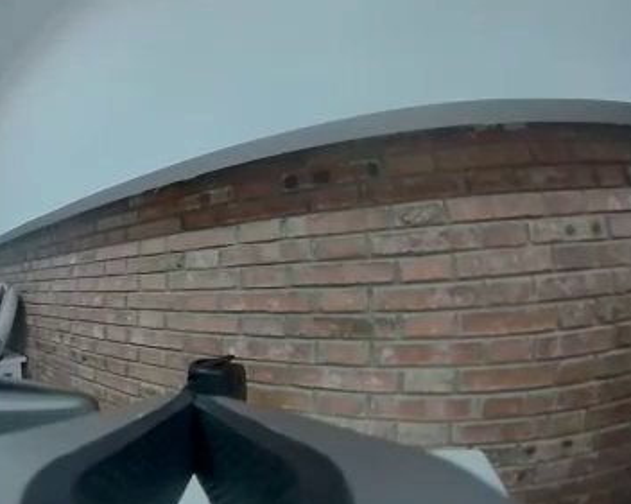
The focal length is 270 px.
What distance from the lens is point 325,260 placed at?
0.64m

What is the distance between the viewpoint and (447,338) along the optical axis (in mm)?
577

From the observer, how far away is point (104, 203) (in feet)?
2.32

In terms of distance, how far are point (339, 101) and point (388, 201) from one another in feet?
0.77

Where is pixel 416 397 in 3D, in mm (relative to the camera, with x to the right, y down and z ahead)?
(233, 298, 566)

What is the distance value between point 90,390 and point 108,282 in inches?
17.10

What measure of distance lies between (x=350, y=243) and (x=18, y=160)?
4.941 feet

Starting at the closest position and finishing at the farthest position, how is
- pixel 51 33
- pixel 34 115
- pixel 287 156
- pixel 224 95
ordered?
pixel 224 95 → pixel 287 156 → pixel 34 115 → pixel 51 33

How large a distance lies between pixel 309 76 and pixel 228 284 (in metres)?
0.52

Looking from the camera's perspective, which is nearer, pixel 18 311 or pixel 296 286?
pixel 296 286

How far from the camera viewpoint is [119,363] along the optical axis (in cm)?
67.9

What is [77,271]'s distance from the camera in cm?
75.8

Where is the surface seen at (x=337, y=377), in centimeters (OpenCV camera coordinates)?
(6.2, 27.5, 59.5)

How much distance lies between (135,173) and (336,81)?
0.53 m

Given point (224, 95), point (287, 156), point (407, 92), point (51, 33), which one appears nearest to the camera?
point (407, 92)

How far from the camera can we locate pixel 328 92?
53.4 cm

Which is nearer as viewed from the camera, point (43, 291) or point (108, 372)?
point (108, 372)

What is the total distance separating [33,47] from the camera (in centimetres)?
91.9

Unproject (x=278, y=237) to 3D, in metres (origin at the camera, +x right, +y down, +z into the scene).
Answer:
(-0.086, -0.035, 0.660)

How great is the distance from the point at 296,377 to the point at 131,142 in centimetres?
76.0

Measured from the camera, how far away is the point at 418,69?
1.685 feet

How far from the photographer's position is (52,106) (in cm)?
72.6

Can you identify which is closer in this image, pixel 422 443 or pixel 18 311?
pixel 422 443
